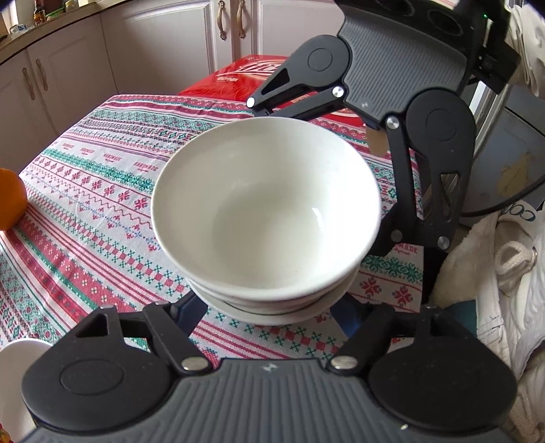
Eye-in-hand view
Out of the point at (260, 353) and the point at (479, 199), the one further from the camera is the point at (479, 199).
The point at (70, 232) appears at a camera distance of 8.2in.
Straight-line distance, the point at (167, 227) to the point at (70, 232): 7.6in.
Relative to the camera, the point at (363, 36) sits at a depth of 4.4in.
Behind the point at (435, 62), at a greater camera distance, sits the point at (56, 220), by 5.0in.
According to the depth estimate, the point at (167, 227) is 4.4in from the camera.
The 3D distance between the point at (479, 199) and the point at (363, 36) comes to 42.6in.
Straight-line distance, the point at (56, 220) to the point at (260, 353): 10.5in.
